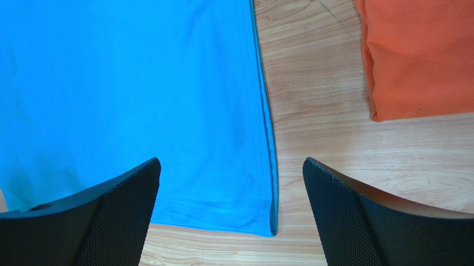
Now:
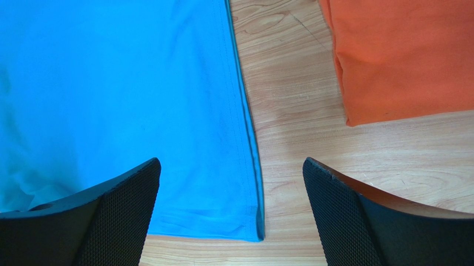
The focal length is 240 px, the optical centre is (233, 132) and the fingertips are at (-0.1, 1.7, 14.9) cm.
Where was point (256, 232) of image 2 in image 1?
[270, 227]
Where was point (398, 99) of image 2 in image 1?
[434, 94]
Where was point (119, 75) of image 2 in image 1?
[130, 61]
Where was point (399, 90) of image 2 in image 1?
[437, 84]
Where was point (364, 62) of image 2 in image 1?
[398, 53]
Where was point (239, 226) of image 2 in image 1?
[251, 220]
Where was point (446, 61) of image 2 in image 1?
out of view
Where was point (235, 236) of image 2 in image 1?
[247, 230]
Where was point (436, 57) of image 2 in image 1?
out of view
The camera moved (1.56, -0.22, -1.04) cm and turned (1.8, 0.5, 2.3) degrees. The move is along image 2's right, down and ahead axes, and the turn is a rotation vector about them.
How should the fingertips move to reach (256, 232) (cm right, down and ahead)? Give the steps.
In image 1: (270, 227)
Lens distortion: small
Without the rotation = (270, 227) rotated by (-1.8, -0.5, -2.3) degrees = (272, 234)
Shift in x = 272 - 256 = 16 px
Pixels from centre = 272 - 233 = 39 px
Depth = (focal length * move right - pixels from centre * move ahead) / shift = (240 * 1.56 - 39 * (-1.04)) / 16 = (374.4 - (-40.56)) / 16 = 414.96 / 16 = 25.9 cm
Right of the camera = (x - centre x) * depth / focal length = (256 - 233) * 25.9 / 240 = 2.5 cm
Down from the camera = (y - centre y) * depth / focal length = (232 - 132) * 25.9 / 240 = 10.8 cm
From the fingertips = (right, down, depth) - fingertips = (2.5, 10.8, 25.9) - (-0.1, 1.7, 14.9) = (2.6, 9.1, 11.0) cm
Would closing now pinch that exact spot? no
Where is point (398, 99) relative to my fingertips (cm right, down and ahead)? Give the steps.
In image 1: (434, 94)
Lens distortion: small
Without the rotation = (434, 94) rotated by (-1.8, -0.5, -2.3) degrees = (428, 94)
Shift in x = 428 - 398 = 30 px
Pixels from centre = 428 - 233 = 195 px
Depth = (focal length * move right - pixels from centre * move ahead) / shift = (240 * 1.56 - 195 * (-1.04)) / 30 = (374.4 - (-202.8)) / 30 = 577.2 / 30 = 19.2 cm
Right of the camera = (x - centre x) * depth / focal length = (398 - 233) * 19.2 / 240 = 13.2 cm
Down from the camera = (y - centre y) * depth / focal length = (99 - 132) * 19.2 / 240 = -2.6 cm
From the fingertips = (right, down, depth) - fingertips = (13.2, -2.6, 19.2) - (-0.1, 1.7, 14.9) = (13.3, -4.3, 4.3) cm
Would closing now pinch that exact spot? no
